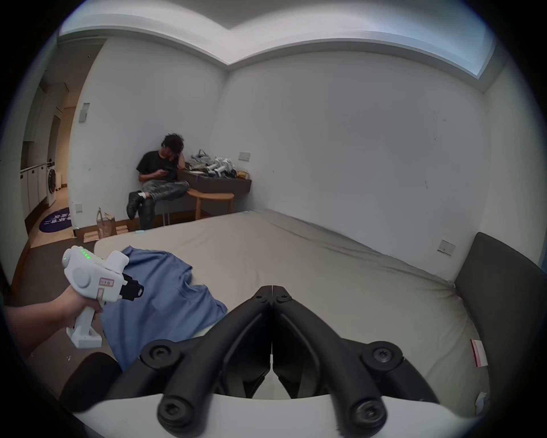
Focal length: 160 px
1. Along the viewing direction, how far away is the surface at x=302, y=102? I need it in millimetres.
Relative to the camera, the surface at x=302, y=102 sits at a depth of 1282 millimetres.
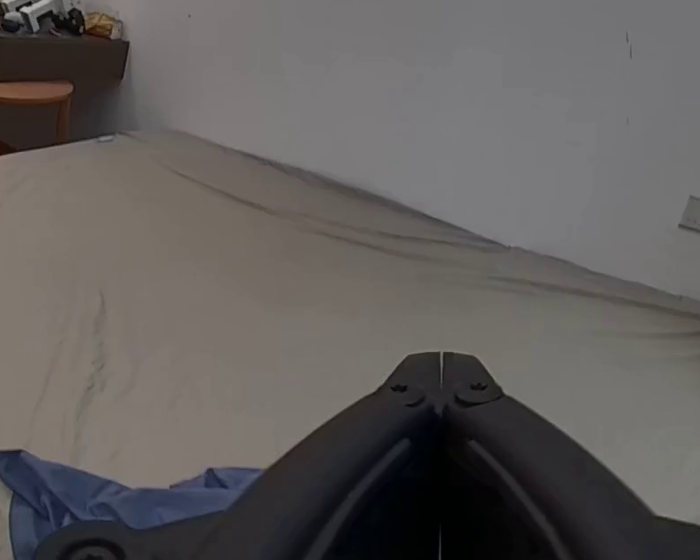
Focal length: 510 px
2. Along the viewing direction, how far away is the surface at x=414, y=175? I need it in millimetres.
Relative to the camera, the surface at x=414, y=175 sits at a depth of 1421 millimetres.
